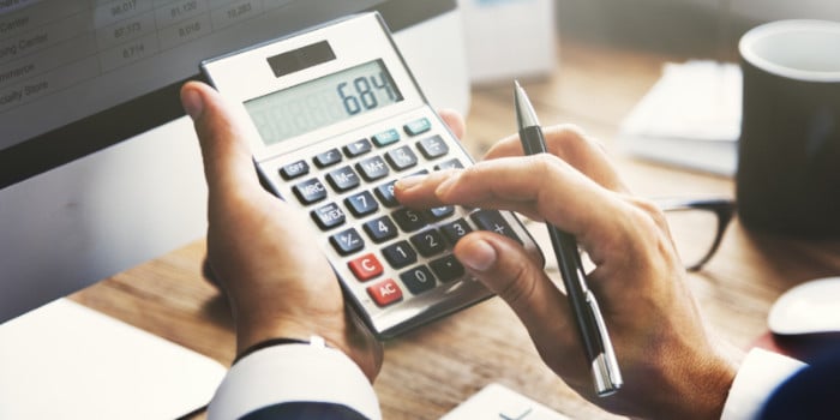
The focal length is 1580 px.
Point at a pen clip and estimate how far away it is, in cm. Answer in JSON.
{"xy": [605, 358], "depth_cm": 61.7}
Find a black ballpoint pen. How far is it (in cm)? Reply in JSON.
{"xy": [571, 269], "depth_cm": 63.4}
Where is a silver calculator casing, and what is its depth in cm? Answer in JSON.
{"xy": [304, 147], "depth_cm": 68.8}
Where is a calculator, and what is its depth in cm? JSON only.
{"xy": [357, 166], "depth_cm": 68.6}
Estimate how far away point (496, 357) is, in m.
0.74
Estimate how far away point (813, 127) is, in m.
0.78
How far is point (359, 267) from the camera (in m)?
0.65
